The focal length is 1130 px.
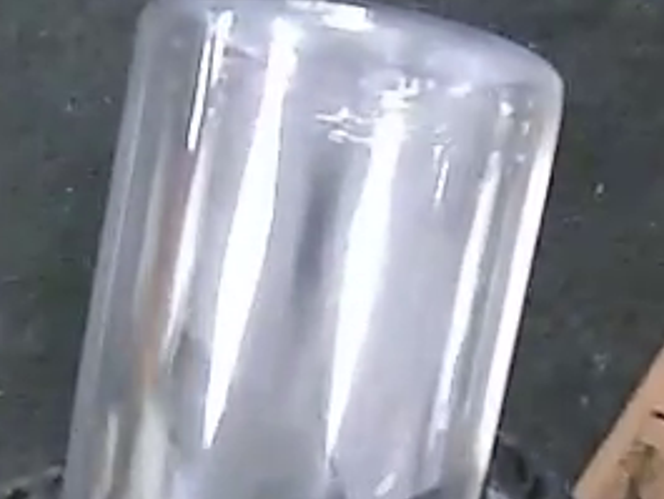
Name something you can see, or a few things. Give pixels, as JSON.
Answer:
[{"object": "clear bottle", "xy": [289, 399]}]

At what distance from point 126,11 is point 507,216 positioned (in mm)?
94

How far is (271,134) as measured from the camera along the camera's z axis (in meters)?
0.11

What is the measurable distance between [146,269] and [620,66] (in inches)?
4.04

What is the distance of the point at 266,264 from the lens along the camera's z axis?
10.7 cm

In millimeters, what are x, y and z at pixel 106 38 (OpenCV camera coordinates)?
(-37, -34, 186)

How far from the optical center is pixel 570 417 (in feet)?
0.60

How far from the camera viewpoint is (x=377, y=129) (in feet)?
0.35

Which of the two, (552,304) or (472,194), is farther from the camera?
(552,304)

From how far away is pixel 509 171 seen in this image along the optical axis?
0.12m

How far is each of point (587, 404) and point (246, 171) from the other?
97 mm

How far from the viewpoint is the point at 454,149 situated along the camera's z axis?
0.11 meters

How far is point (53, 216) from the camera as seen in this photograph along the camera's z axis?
0.611 ft

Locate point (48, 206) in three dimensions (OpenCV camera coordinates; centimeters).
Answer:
(-4.7, -0.7, 18.6)

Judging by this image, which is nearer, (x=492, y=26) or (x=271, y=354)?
(x=271, y=354)

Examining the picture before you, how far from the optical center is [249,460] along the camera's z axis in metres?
0.11

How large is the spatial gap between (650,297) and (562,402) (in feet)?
0.07
